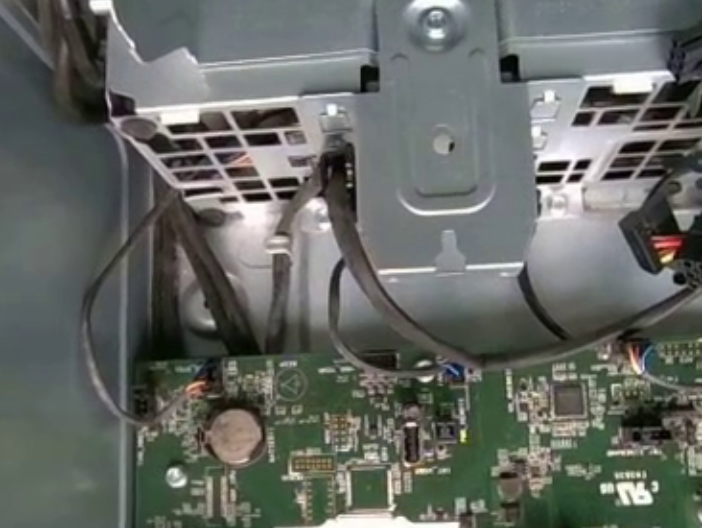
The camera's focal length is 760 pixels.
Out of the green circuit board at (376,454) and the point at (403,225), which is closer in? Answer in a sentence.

In the depth comparison of the green circuit board at (376,454) and the point at (403,225), the closer one is the point at (403,225).

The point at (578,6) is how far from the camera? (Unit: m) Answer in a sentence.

The camera is separated from the point at (578,6) by 0.220 m.

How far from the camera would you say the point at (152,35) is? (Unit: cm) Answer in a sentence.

From the lens, the point at (152,35) is about 19.0 cm away.

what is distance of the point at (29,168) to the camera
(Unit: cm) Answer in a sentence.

Seen from the camera, the point at (29,168) lies at a depth of 22.8 cm.

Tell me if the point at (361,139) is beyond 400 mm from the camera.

nope

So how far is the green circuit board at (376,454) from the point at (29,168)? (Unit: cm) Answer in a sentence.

The direct distance between the green circuit board at (376,454) and the point at (29,168) works out to 15.0 cm.

